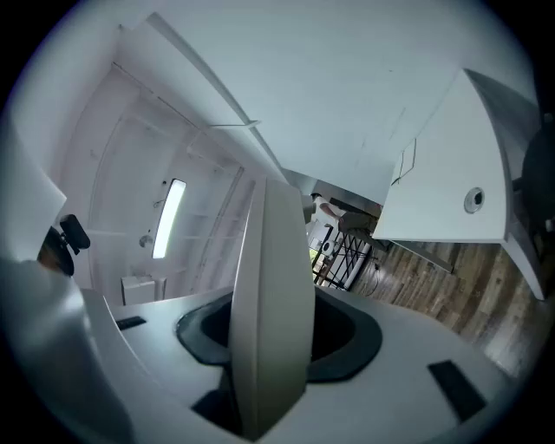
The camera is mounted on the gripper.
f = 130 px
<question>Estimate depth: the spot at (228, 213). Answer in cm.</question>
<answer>338cm, roughly.</answer>
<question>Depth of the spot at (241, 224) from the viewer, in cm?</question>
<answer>It's 410cm away.</answer>
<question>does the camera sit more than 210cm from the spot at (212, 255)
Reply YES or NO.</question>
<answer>YES.</answer>
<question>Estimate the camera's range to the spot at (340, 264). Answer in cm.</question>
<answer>That's 296cm.</answer>
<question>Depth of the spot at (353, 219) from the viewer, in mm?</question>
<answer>The camera is 1928mm from the spot at (353, 219).</answer>
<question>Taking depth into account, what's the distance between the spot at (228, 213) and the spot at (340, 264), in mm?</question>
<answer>Looks like 3157mm.</answer>
